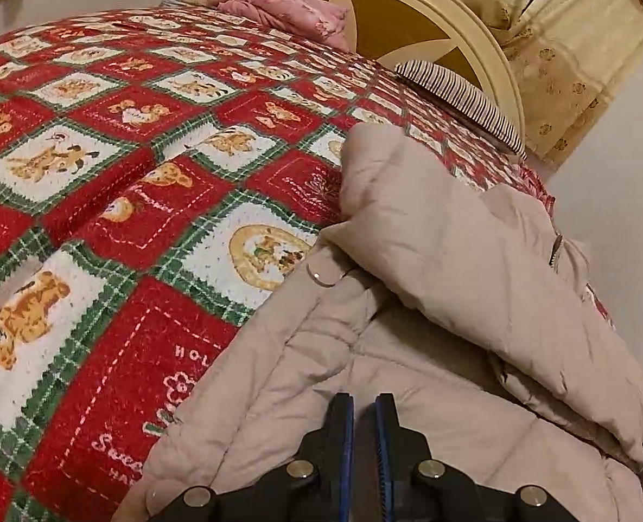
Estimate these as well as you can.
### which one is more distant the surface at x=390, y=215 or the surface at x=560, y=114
The surface at x=560, y=114

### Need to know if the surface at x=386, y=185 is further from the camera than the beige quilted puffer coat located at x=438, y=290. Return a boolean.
True

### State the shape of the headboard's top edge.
The top edge of the headboard is curved like an arch.

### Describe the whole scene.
A beige quilted coat lies partly folded on a bed with a red, white and green patchwork-patterned cover. A striped pillow and some pink fabric are near the curved headboard, with a patterned curtain behind. The two dark jaws of a gripper show at the bottom edge.

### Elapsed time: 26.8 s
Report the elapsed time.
The elapsed time is 26.8 s.

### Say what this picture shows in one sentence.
A gripper is positioned in front of a puffy beige garment on a bed with a colourful teddy bear bedspread.

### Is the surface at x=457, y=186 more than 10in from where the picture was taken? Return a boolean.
False

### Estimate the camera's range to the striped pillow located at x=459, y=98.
41.8in

